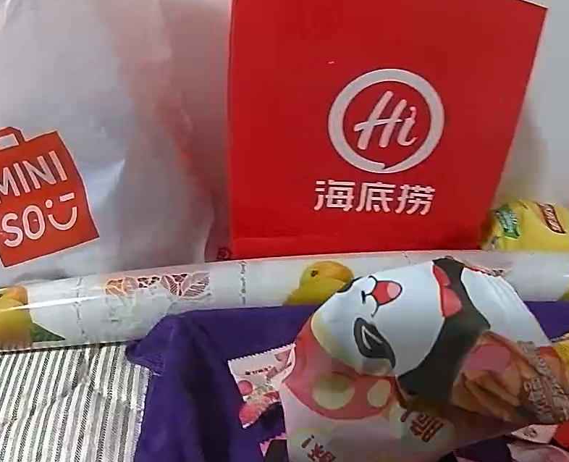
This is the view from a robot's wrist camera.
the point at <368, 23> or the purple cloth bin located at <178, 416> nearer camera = The purple cloth bin located at <178, 416>
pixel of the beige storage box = Not found
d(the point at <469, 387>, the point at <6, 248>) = 33.5 centimetres
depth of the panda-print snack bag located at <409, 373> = 8.3 centimetres
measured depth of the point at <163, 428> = 22.4 centimetres
